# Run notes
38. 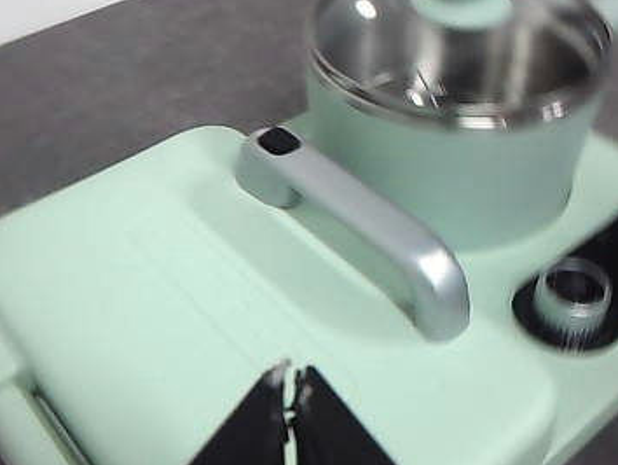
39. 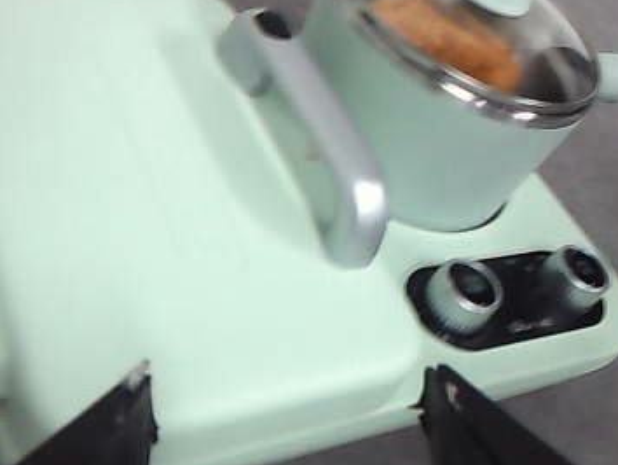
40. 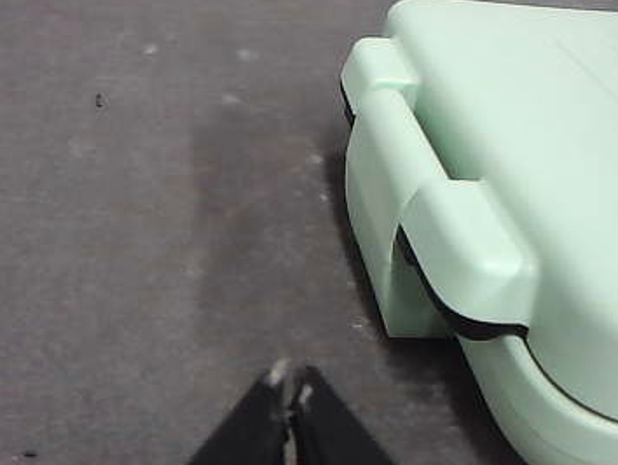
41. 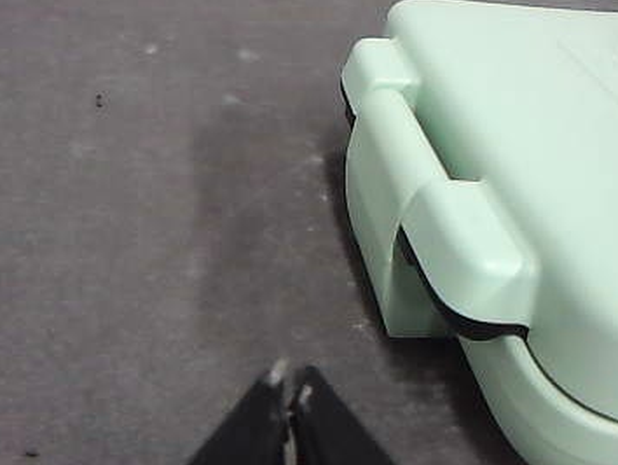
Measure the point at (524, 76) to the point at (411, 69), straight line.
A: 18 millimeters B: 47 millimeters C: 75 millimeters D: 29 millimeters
B
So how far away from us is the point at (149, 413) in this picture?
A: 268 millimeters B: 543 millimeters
A
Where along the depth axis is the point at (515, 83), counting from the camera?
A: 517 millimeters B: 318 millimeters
B
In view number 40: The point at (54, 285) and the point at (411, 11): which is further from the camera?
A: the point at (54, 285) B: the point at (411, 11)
B
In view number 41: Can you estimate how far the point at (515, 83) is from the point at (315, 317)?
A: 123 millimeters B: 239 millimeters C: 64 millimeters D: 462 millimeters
A
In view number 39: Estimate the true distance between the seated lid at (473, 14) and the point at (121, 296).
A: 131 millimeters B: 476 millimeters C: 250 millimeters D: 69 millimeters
C
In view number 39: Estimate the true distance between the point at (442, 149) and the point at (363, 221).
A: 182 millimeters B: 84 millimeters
B
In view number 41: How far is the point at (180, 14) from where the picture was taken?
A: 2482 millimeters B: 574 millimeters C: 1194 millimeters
B
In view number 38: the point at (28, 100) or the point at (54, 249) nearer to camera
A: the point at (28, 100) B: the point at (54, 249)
B
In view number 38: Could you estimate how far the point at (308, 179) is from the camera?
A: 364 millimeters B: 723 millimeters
A
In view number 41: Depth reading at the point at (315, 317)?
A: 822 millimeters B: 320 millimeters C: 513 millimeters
B
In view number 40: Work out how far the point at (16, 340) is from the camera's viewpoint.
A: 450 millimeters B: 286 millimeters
B
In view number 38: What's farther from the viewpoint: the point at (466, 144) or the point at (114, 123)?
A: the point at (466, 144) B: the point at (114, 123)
B
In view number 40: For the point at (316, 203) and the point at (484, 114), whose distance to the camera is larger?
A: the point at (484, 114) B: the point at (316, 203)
B
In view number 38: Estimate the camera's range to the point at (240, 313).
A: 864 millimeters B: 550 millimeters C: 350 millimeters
C
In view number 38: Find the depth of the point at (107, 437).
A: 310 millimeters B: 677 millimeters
A
